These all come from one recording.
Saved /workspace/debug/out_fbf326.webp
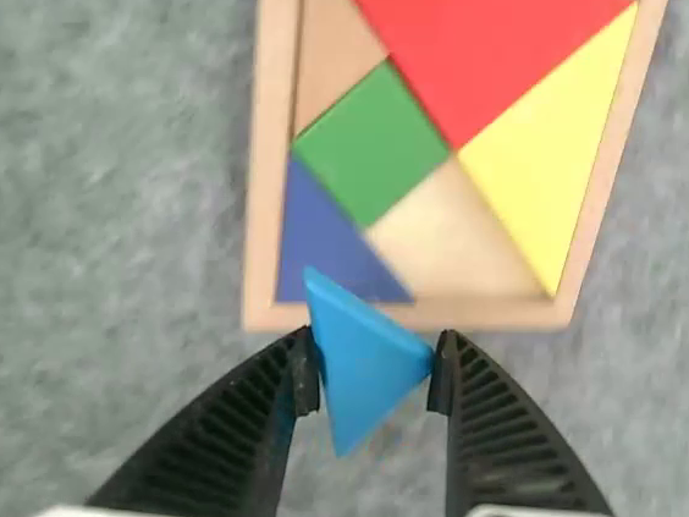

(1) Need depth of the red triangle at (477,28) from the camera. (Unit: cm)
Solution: 16.7 centimeters.
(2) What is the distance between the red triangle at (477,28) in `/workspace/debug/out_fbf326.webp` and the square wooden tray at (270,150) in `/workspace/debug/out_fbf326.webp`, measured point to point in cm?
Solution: 7.3 centimeters.
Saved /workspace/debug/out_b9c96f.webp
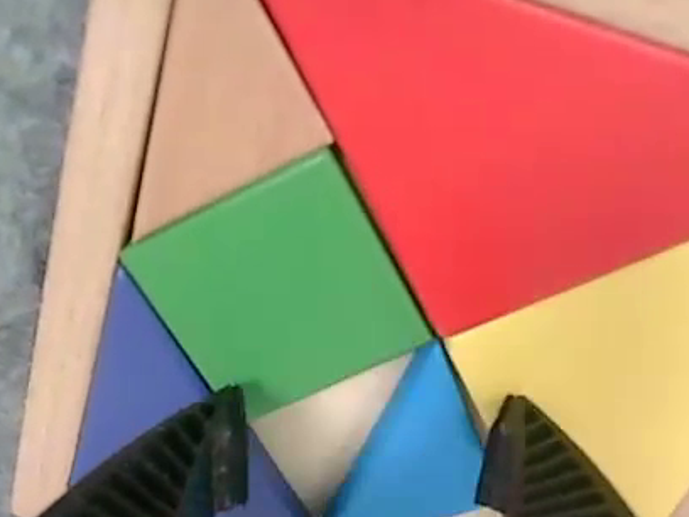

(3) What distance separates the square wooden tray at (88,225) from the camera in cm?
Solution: 12.2 centimeters.
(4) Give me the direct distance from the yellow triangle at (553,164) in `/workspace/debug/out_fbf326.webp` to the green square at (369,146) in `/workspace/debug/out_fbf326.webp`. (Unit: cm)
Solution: 6.8 centimeters.
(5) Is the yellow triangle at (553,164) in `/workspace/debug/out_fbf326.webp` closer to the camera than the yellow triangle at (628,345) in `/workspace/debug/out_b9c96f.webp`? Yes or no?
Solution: No.
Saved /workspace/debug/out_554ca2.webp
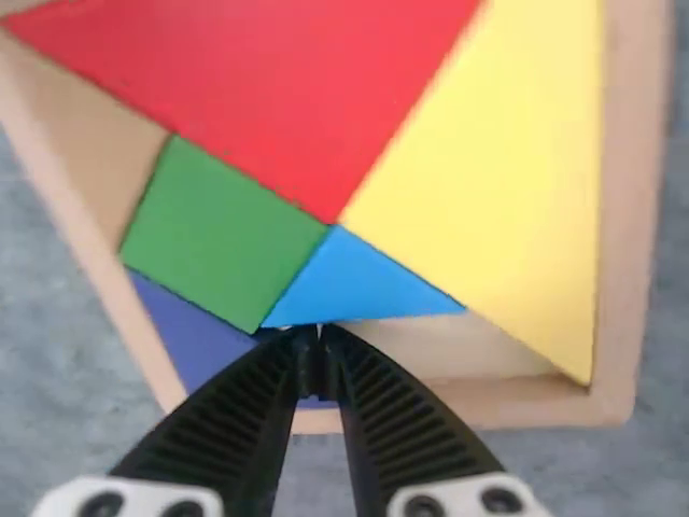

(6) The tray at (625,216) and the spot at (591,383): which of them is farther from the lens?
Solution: The spot at (591,383).
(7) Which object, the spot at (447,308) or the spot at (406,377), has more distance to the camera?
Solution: The spot at (447,308).
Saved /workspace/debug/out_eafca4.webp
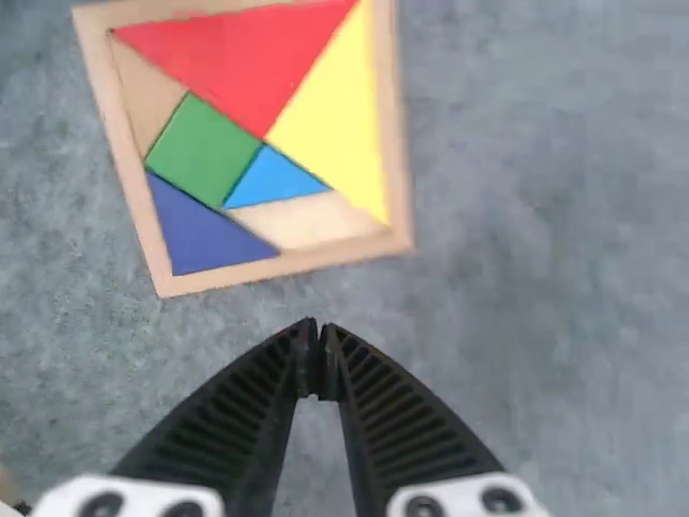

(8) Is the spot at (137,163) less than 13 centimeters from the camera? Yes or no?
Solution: No.
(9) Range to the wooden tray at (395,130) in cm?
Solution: 23.2 centimeters.
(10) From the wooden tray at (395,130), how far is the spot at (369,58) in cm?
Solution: 3.4 centimeters.
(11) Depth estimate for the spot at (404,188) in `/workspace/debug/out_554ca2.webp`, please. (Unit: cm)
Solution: 11.0 centimeters.
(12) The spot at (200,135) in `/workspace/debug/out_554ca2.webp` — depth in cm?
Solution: 10.8 centimeters.
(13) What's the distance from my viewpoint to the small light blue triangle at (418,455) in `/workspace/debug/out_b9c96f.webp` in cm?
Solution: 13.8 centimeters.
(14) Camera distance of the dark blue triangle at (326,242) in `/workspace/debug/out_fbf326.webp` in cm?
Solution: 18.4 centimeters.
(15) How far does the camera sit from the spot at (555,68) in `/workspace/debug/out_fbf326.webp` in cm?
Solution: 17.9 centimeters.
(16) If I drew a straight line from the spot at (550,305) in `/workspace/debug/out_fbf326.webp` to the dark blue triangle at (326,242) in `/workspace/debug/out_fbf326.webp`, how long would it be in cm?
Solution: 9.9 centimeters.
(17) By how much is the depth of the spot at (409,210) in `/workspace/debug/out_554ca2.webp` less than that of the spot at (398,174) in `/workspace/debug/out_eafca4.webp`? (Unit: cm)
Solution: 12.7 centimeters.
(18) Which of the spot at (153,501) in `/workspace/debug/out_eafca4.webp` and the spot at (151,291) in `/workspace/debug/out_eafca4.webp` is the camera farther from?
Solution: The spot at (151,291) in `/workspace/debug/out_eafca4.webp`.
